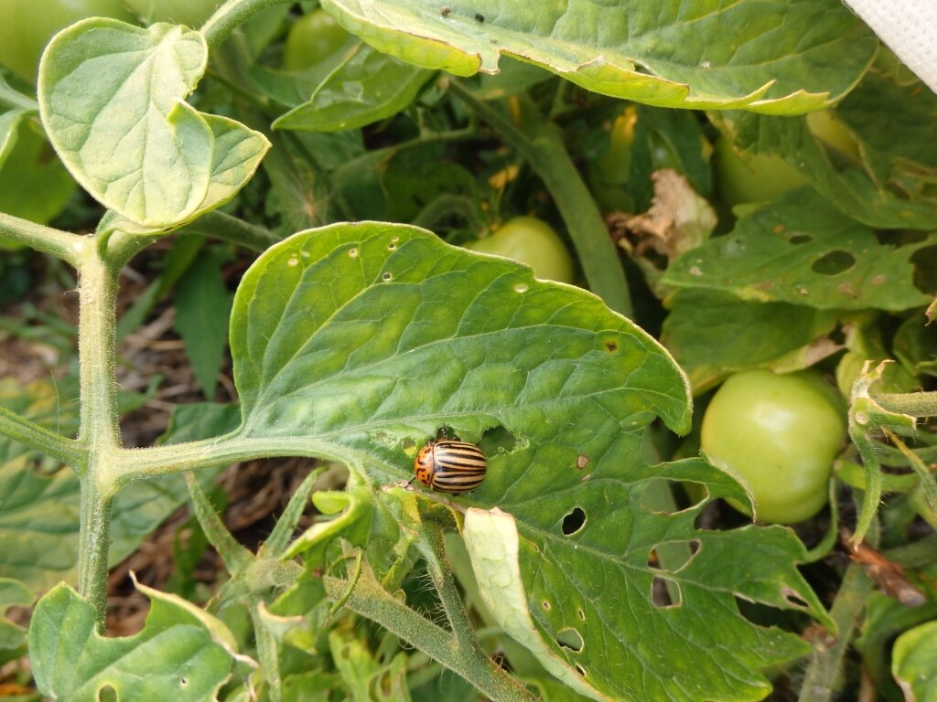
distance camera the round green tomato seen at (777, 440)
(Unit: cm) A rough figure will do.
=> 22
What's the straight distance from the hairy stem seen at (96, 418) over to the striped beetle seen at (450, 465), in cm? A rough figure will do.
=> 5
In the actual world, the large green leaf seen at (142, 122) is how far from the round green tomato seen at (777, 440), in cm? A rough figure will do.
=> 12
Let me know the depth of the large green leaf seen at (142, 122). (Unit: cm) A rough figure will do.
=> 17
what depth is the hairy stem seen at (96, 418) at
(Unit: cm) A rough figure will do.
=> 18
